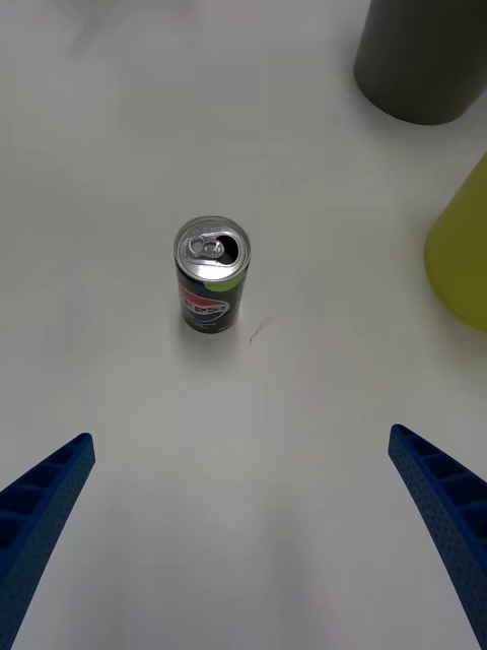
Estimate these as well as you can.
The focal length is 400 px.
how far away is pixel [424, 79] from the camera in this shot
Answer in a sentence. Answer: Pixel [424, 79] has a depth from the camera of 42.0 centimeters.
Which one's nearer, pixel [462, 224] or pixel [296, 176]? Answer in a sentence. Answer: Looking at pixel [462, 224] and pixel [296, 176], the camera sits closer to pixel [462, 224].
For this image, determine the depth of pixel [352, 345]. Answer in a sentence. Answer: Relative to the camera, pixel [352, 345] sits at a depth of 36.1 centimeters.
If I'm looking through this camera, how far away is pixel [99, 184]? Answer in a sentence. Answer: The distance from the camera to pixel [99, 184] is 39.3 centimeters.
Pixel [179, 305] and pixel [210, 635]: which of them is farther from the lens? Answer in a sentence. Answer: Comparing how far pixel [179, 305] and pixel [210, 635] are from the camera, the farther is pixel [179, 305].
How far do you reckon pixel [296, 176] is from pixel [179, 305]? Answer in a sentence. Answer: The straight-line distance between pixel [296, 176] and pixel [179, 305] is 19.4 centimeters.
